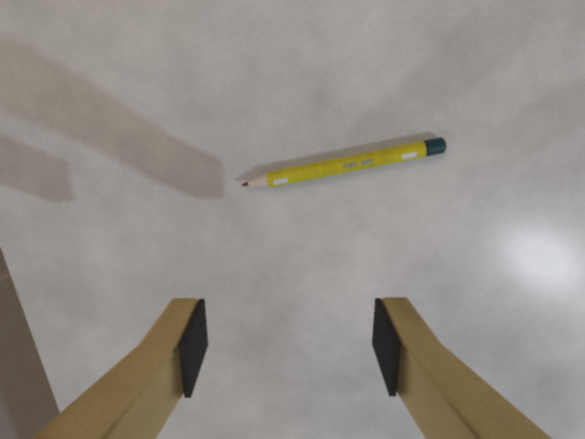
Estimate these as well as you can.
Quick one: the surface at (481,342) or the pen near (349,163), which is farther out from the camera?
the surface at (481,342)
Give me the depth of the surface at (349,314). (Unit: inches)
8.1in
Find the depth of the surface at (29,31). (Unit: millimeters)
163mm
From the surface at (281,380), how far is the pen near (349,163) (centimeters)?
12.8cm
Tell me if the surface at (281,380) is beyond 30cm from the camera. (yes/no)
no
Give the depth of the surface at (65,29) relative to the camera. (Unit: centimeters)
16.3cm
